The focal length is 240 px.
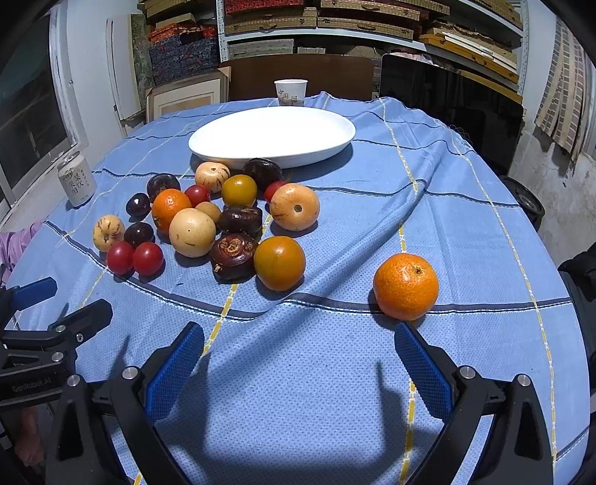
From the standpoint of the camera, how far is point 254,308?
163mm

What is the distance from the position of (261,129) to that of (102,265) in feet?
1.135

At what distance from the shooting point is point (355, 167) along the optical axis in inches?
11.89

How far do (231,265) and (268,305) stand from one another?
40mm

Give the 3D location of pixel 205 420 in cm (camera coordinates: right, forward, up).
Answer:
(-5.7, 10.4, -10.7)

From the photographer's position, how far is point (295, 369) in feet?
0.430

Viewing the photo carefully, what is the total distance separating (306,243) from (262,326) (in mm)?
91

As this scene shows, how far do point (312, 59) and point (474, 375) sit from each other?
56.93 inches

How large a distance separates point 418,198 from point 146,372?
281 mm

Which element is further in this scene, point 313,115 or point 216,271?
point 313,115

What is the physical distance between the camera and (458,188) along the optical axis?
0.881ft

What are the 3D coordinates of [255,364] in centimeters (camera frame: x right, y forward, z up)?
(-2.7, 13.1, -7.6)

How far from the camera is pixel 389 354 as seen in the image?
13.5cm

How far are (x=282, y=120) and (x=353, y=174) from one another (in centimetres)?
21.9

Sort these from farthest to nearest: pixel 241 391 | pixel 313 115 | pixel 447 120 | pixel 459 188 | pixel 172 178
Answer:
1. pixel 447 120
2. pixel 313 115
3. pixel 459 188
4. pixel 172 178
5. pixel 241 391

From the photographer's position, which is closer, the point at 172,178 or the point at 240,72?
the point at 172,178

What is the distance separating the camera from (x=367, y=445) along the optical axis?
93 mm

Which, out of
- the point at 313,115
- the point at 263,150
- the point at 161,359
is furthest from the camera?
the point at 313,115

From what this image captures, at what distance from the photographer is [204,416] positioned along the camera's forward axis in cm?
10.6

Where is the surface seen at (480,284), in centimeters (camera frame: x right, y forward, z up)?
(16.9, 16.7, -3.6)

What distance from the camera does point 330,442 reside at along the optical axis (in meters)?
0.096

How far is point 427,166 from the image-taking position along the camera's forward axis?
0.913ft

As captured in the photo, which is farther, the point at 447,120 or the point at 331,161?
the point at 447,120
